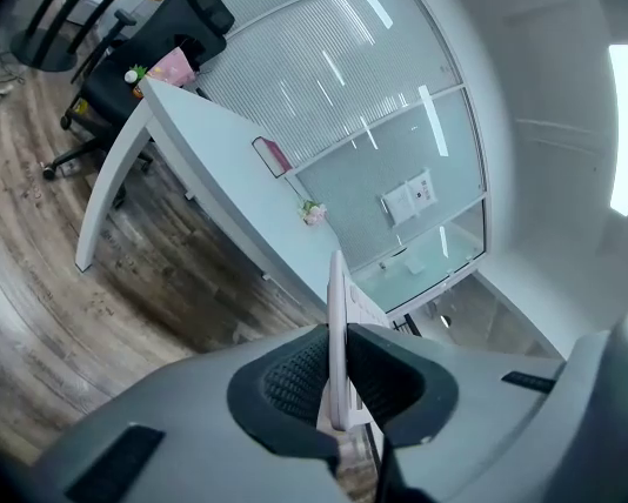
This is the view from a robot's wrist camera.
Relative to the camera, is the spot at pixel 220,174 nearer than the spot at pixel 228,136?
yes

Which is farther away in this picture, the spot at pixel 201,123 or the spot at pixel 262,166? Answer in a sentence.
Between the spot at pixel 201,123 and the spot at pixel 262,166, the greater distance from the camera belongs to the spot at pixel 262,166.

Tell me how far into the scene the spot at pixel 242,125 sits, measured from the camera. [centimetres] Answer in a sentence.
The camera is separated from the spot at pixel 242,125 by 65.8 centimeters.

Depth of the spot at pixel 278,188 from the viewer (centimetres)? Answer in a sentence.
The scene depth at the spot at pixel 278,188 is 66.8 centimeters.

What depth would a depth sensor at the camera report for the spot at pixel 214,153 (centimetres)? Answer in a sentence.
The z-distance from the camera to the spot at pixel 214,153 is 34.9 centimeters.

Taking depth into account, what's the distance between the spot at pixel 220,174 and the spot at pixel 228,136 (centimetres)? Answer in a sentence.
The estimated distance from the spot at pixel 228,136 to the spot at pixel 220,174 is 23.3 centimeters.

